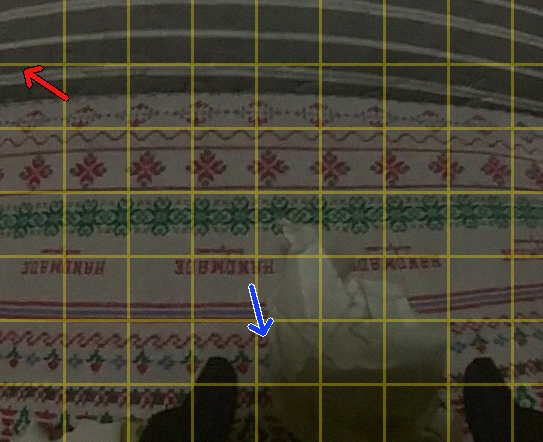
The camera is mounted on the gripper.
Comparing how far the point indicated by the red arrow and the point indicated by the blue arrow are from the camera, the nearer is the point indicated by the blue arrow.
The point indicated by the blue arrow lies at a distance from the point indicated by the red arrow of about 8.2 in.
